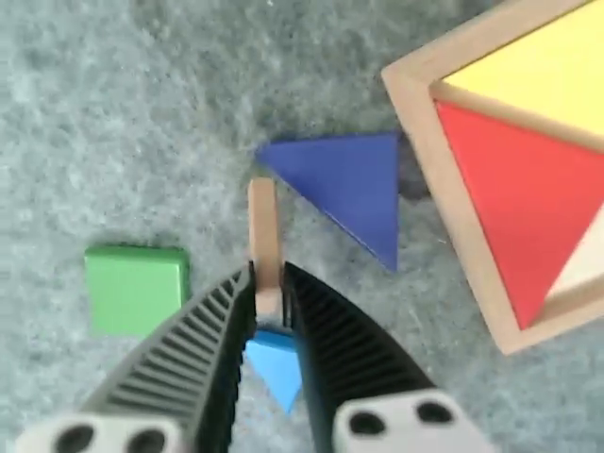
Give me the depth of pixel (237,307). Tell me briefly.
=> 10.3 cm or so.
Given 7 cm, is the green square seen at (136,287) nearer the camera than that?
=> No
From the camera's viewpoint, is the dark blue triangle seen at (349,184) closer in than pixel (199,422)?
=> No
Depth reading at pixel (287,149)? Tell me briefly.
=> Approximately 12.3 cm.
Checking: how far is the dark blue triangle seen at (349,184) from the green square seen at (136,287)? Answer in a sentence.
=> I'd say 7.9 cm.
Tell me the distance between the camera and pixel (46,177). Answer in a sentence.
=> The camera is 13.6 cm from pixel (46,177).
